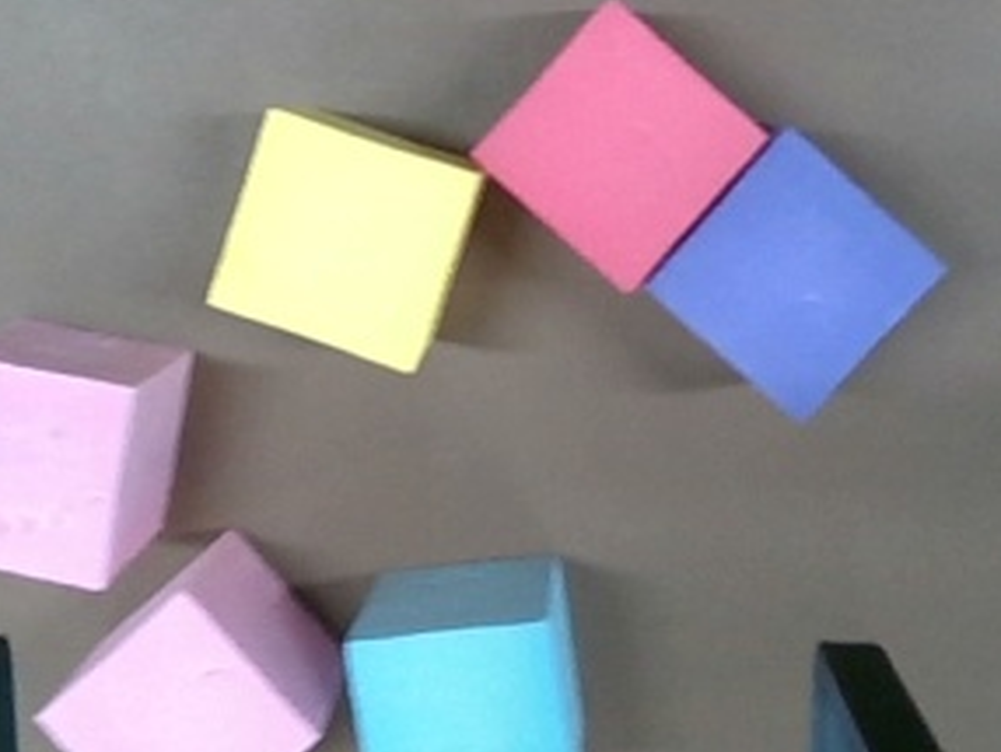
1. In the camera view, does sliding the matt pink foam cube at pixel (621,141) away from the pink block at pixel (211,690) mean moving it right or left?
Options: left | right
right
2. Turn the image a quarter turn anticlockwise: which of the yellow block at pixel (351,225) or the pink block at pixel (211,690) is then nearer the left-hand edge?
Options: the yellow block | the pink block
the yellow block
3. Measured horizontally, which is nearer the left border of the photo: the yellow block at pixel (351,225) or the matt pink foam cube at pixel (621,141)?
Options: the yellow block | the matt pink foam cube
the yellow block
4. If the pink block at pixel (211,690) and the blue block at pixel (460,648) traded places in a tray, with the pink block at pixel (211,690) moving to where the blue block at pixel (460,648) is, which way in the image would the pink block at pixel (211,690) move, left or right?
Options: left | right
right
